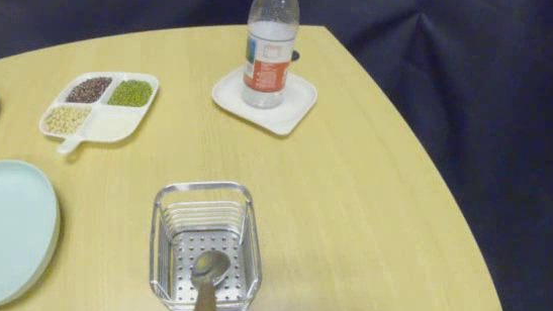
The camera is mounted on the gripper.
How far is the surface at (96, 309) from where the picture was taken?
A. 9.4 inches
B. 3.0 inches
C. 1.7 inches
D. 5.3 inches

A

For this image, determine the depth of the holder @ (202, 241).
A. 11.9 inches
B. 18.9 inches

A

the camera and the pale plate @ (19, 237) more than 7.6 inches apart?
A. No
B. Yes

B

